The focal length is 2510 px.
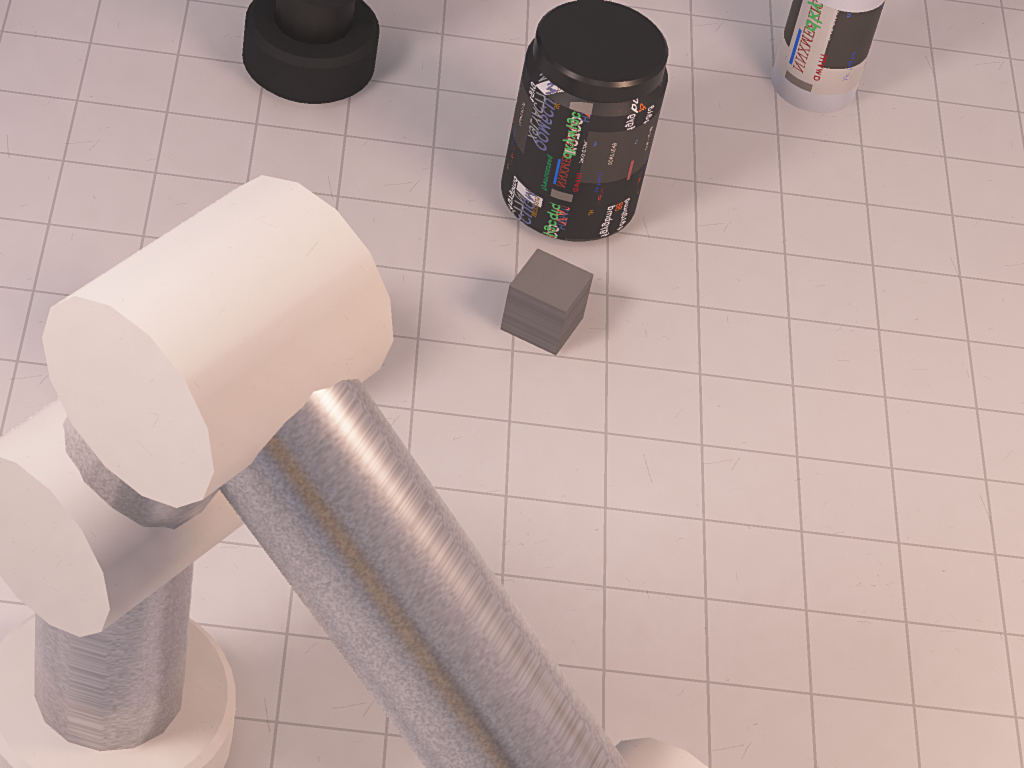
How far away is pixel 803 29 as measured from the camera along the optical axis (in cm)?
151.3

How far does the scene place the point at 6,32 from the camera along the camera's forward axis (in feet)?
4.89

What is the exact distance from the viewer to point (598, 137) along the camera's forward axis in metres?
1.37

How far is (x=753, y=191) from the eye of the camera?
58.72 inches

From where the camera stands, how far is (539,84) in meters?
1.37

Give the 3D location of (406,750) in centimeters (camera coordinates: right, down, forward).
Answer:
(-5.0, 17.3, 118.8)

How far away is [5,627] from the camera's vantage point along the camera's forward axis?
3.943ft

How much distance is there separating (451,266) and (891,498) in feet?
0.91

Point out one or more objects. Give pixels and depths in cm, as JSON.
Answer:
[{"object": "cube", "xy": [546, 301], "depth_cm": 135.4}]

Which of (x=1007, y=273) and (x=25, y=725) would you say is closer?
(x=25, y=725)

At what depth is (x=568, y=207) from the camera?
1.41m

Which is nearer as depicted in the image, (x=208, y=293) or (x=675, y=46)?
(x=208, y=293)

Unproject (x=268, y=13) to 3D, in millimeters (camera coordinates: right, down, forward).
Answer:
(-144, -219, 1482)

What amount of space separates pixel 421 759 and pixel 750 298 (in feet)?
1.68

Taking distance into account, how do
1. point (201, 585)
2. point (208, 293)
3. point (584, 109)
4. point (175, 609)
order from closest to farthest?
point (208, 293) < point (175, 609) < point (201, 585) < point (584, 109)

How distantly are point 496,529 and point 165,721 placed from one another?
0.23 m

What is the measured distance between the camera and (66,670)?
1085mm

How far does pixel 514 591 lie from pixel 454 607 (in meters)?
0.31
